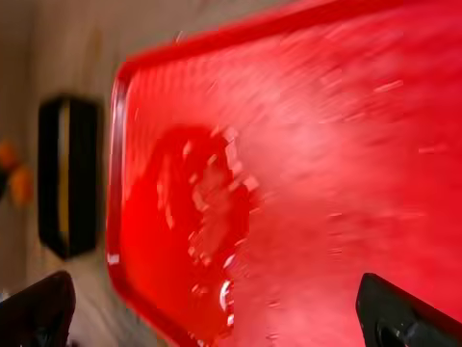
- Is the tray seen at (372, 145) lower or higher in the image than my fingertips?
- higher
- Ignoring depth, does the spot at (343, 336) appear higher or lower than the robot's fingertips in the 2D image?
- lower
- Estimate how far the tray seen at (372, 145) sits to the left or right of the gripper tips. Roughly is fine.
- right: 0.09 m
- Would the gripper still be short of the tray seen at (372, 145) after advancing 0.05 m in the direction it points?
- yes
